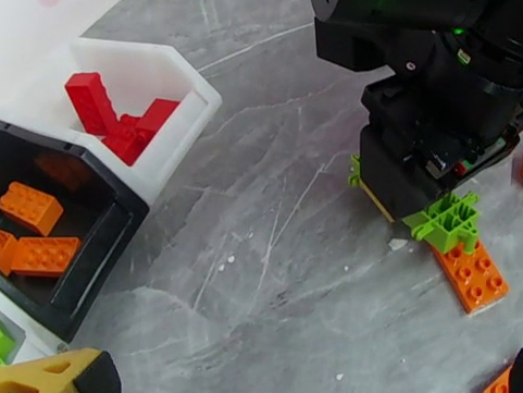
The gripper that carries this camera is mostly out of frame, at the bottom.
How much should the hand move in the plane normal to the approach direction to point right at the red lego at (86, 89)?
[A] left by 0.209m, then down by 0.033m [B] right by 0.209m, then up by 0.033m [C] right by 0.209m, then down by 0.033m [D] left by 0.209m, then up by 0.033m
A
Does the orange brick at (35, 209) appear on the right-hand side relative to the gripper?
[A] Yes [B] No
B
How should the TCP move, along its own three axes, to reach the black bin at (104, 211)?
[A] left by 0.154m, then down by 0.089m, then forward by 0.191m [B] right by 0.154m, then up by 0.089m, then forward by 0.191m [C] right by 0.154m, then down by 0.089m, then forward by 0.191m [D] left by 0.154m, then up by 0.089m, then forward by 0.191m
A
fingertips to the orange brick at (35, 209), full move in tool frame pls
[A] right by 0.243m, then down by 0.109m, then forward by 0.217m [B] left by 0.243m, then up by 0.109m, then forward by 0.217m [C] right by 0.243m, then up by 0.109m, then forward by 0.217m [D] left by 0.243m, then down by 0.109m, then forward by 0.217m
D
